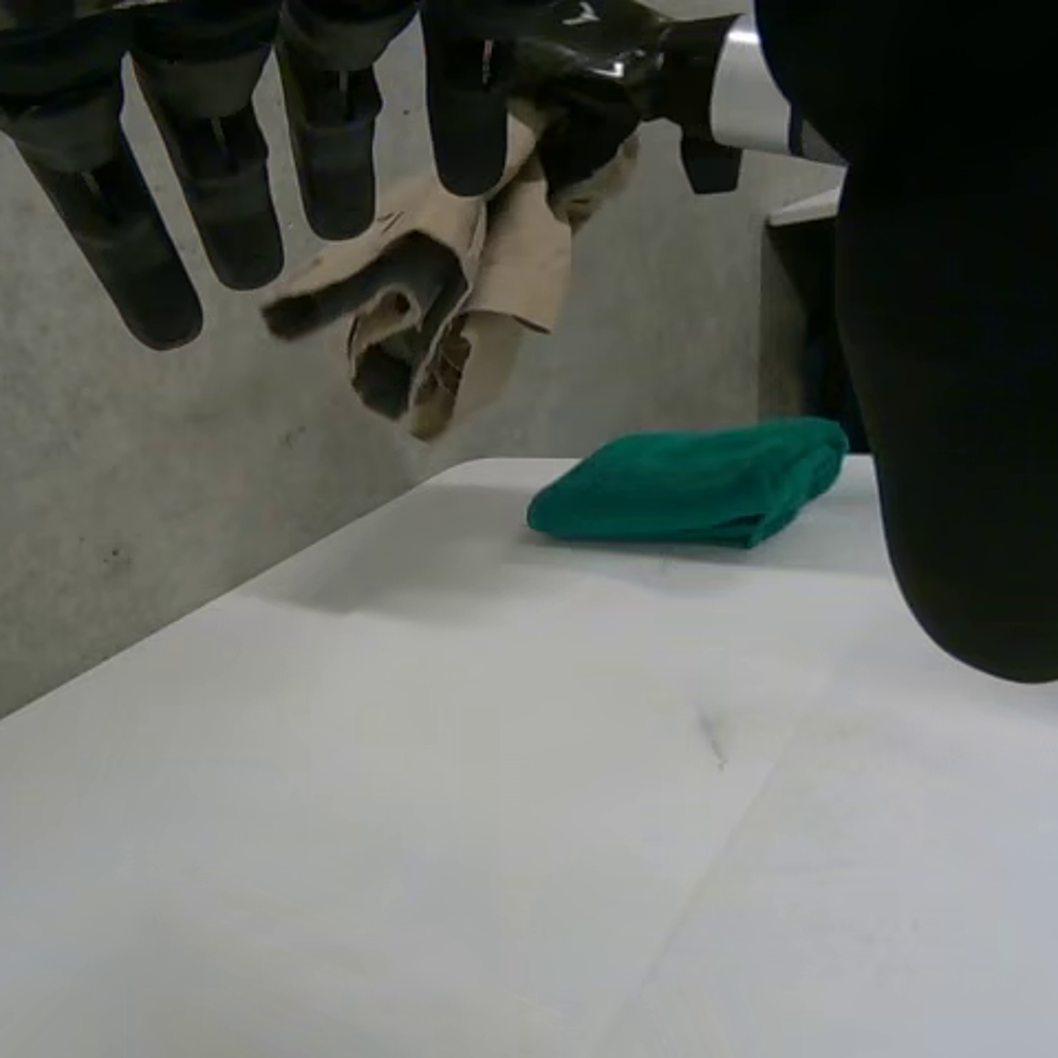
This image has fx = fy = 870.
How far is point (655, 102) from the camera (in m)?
0.473
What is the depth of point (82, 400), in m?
0.681
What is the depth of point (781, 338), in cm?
179.0
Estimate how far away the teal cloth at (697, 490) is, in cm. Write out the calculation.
Actual size ≈ 23.9 cm
Endpoints: (531, 507), (835, 476)
Size in the image = √((835 − 531)² + (507 − 476)²) = 306 px
Depth = focal length × actual size ÷ size in the image = 870 × 23.9 ÷ 306 = 68.0 cm
